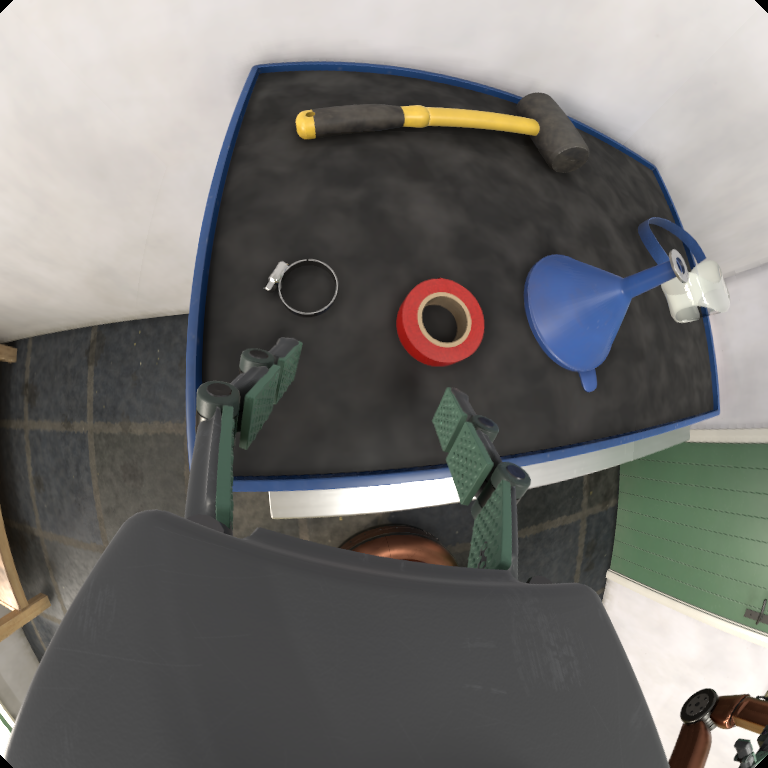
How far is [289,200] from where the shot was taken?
0.749ft

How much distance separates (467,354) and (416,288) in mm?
59

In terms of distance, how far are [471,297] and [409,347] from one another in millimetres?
61

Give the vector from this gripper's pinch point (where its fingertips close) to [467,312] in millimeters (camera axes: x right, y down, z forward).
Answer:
(68, -58, 54)

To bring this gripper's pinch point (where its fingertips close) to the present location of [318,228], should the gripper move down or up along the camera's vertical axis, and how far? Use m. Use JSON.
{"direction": "up", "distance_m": 0.129}

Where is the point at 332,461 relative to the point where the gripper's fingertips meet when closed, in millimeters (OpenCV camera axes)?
(-28, 47, 47)

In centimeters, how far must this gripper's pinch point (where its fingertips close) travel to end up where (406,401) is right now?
6.4

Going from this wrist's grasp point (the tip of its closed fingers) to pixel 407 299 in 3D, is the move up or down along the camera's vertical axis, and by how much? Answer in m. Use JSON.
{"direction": "up", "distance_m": 0.065}

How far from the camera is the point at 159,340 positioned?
106.4 cm

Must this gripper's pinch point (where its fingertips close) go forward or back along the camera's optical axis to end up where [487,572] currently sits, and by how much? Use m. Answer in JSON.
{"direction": "back", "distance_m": 0.115}

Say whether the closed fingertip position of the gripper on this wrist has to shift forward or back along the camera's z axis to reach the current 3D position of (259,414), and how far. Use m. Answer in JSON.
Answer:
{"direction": "back", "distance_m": 0.048}

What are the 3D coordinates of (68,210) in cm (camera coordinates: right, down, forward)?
(-63.6, -35.0, 35.2)

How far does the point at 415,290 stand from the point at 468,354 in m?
0.058

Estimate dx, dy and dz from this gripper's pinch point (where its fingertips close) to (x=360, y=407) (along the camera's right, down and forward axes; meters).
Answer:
(-0.009, 0.010, 0.054)

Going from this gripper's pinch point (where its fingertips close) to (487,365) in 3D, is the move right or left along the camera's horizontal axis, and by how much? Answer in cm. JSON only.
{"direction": "right", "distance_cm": 8.9}

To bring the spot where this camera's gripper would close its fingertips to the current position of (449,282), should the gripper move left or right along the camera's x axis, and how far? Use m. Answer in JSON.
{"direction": "right", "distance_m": 0.055}

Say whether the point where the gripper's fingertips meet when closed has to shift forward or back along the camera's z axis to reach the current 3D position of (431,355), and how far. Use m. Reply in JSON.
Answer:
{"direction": "forward", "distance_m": 0.046}

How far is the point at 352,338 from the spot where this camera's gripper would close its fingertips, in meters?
0.071

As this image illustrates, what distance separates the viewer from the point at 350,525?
113.5 centimetres

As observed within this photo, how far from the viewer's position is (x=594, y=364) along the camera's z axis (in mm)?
253
